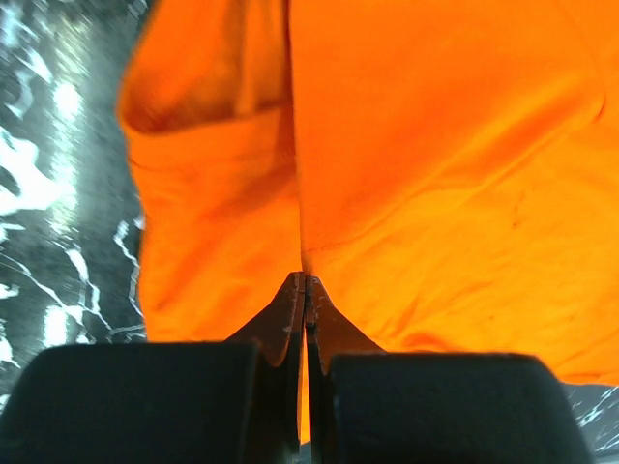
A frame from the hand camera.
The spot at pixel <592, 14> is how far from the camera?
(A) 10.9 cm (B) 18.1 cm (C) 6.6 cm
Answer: B
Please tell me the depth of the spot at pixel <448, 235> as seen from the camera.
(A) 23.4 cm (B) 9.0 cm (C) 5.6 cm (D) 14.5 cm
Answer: A
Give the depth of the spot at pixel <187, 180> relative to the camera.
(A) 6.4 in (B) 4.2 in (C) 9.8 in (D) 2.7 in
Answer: A
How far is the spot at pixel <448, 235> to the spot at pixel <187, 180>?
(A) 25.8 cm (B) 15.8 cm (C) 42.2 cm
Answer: B
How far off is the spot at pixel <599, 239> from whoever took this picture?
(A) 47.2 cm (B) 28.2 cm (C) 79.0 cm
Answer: B
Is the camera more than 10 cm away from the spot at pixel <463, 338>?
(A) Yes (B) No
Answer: A
